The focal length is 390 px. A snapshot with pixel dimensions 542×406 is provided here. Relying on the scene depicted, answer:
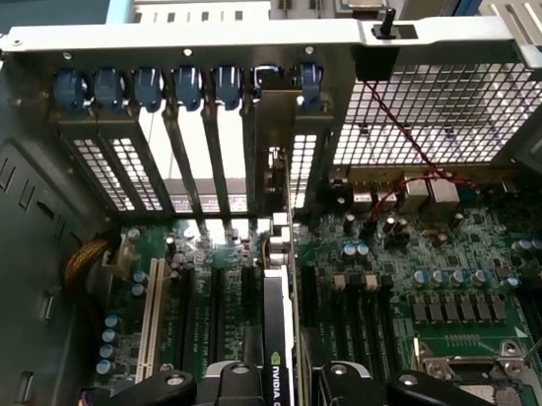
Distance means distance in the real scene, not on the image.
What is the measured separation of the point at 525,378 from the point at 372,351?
0.09 meters

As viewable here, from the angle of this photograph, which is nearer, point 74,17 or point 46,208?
point 46,208

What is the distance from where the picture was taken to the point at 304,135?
21.3cm

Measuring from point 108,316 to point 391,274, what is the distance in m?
0.19

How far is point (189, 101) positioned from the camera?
193mm

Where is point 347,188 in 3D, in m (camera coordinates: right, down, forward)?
(0.056, -0.011, 0.289)

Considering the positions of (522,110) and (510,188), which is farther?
(510,188)

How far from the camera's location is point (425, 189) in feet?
0.91

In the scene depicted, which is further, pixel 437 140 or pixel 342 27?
pixel 437 140

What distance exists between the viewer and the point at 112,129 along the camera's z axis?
0.657 feet

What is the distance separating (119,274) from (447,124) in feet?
0.76

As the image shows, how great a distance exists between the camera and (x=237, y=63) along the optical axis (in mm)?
184

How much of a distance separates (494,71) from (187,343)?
9.15 inches

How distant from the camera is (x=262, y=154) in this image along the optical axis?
0.23 meters

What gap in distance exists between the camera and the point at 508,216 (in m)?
0.30

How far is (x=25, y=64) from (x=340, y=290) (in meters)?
0.21

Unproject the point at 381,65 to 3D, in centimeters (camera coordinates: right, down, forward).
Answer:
(5.1, -6.4, 18.1)

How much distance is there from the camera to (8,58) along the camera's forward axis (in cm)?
16.5

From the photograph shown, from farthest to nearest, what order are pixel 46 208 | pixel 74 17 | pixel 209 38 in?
1. pixel 74 17
2. pixel 46 208
3. pixel 209 38

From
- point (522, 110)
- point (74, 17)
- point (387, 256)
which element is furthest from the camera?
point (74, 17)

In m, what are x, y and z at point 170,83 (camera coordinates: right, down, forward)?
(-0.051, -0.061, 0.194)

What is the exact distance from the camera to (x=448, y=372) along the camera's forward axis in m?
0.24
